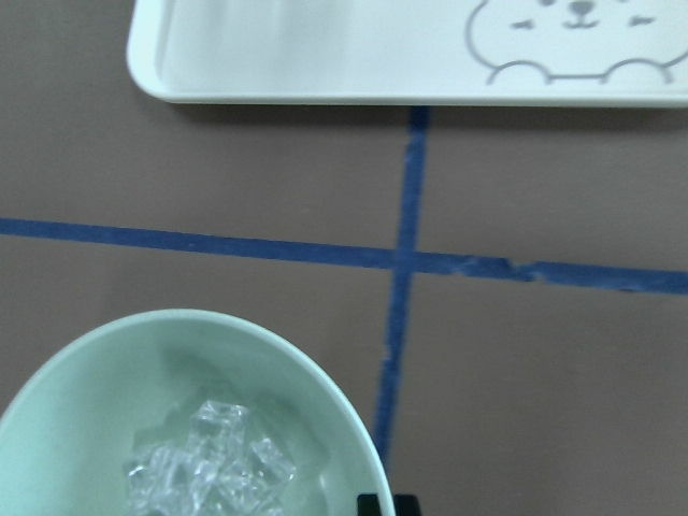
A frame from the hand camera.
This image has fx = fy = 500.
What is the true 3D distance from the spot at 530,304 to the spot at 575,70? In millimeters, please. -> 111 millimeters
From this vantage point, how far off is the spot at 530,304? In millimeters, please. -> 223 millimeters
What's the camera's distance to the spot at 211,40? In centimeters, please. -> 27.8 centimeters
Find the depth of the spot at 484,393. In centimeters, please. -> 22.2 centimeters
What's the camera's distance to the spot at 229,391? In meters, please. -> 0.193 meters
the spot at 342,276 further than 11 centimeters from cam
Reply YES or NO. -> YES
